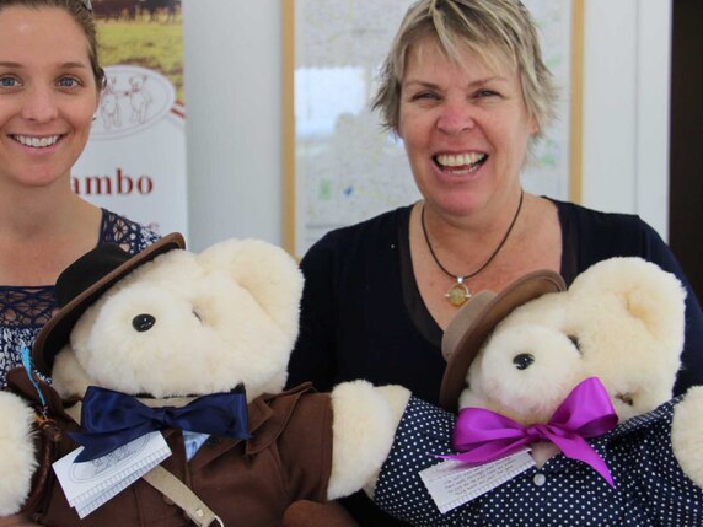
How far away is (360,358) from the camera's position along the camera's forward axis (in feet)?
4.37

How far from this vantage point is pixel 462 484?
0.98 meters

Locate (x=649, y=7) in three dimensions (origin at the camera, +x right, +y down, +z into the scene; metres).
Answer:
(0.88, -0.76, 2.58)

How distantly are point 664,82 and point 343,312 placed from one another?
1.66 metres

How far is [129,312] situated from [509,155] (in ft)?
2.17

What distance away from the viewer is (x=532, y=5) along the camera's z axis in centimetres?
254

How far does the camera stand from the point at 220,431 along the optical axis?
34.9 inches

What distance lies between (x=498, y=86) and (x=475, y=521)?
629 millimetres

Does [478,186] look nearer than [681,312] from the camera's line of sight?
No

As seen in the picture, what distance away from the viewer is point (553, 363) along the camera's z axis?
3.17 feet

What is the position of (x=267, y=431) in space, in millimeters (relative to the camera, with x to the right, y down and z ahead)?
(-94, 188, 942)

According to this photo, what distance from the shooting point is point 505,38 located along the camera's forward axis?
1252mm

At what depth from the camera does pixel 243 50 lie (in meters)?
2.54

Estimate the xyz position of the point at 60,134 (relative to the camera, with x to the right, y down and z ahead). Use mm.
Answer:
(-414, -184, 1176)

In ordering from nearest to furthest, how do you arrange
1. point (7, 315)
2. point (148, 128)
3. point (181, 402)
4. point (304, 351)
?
point (181, 402) → point (7, 315) → point (304, 351) → point (148, 128)

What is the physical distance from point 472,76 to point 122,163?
1352 millimetres

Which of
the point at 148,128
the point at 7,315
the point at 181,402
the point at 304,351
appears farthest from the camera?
the point at 148,128

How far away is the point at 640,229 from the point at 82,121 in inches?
33.5

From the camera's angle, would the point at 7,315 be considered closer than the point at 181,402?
No

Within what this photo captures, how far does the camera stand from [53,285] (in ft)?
3.89

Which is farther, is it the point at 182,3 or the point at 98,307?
the point at 182,3

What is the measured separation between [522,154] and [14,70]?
775 millimetres

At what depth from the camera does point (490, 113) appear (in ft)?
4.17
